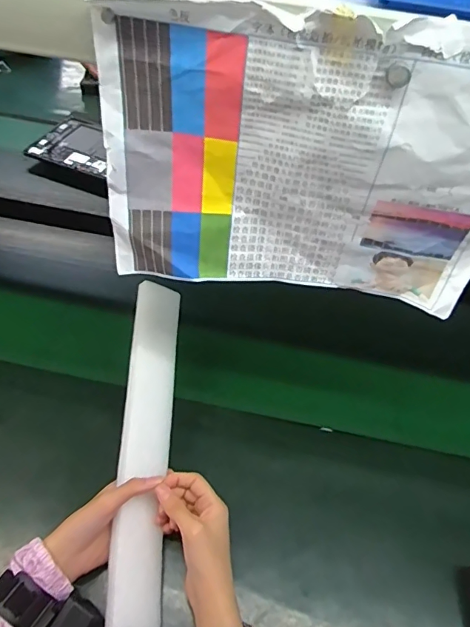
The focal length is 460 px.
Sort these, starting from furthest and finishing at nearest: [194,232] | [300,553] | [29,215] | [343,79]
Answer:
1. [29,215]
2. [300,553]
3. [194,232]
4. [343,79]

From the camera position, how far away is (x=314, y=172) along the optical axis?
332 millimetres

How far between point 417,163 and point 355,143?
0.146 feet

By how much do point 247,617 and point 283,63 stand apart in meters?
0.48

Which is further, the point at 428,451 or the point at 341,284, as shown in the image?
the point at 428,451

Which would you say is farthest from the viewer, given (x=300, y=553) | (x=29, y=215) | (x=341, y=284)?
(x=29, y=215)

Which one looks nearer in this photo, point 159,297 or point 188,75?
point 188,75

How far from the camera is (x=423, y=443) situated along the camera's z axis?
59.5cm

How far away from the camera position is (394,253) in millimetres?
378

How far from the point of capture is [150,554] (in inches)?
17.46

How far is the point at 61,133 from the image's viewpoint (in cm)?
95.9

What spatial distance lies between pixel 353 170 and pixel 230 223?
0.338 ft

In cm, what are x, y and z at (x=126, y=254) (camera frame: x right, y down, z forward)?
(-9.0, -4.9, 38.1)

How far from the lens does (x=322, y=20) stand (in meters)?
0.26

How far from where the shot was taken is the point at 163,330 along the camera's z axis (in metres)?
0.55

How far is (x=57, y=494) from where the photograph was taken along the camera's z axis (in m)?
0.49

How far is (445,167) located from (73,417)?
0.47 metres

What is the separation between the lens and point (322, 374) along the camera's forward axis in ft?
2.20

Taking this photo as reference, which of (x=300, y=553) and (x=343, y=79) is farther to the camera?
(x=300, y=553)

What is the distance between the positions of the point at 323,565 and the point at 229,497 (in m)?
0.12

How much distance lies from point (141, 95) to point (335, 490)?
1.475 ft

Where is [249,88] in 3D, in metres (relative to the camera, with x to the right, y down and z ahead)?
(0.009, -0.143, 0.297)

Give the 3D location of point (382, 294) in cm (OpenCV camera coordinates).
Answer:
(13.0, -1.7, 40.8)
